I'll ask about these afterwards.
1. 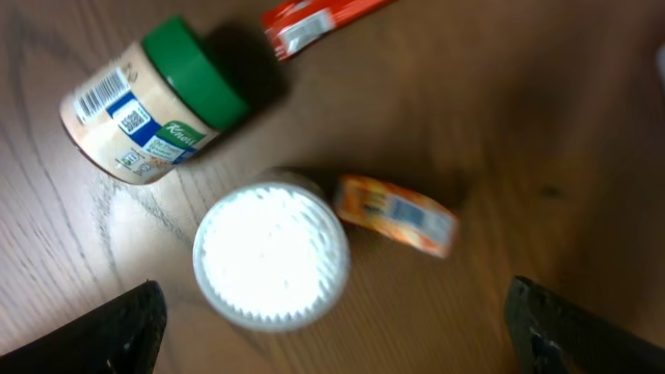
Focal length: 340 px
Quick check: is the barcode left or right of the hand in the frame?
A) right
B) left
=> B)
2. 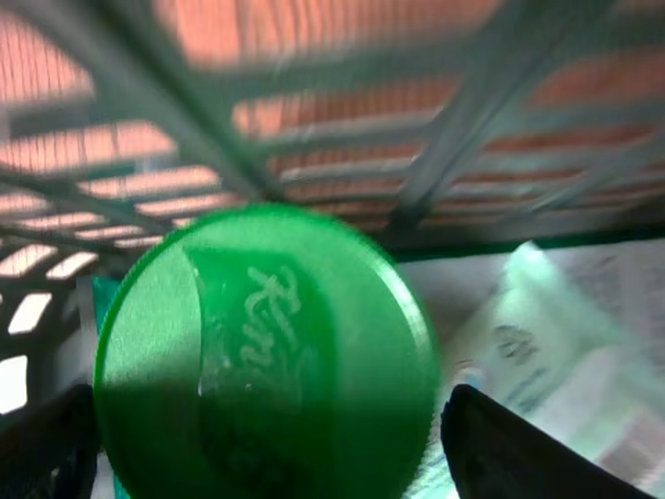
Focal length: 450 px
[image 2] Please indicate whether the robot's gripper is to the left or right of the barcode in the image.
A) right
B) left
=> B)
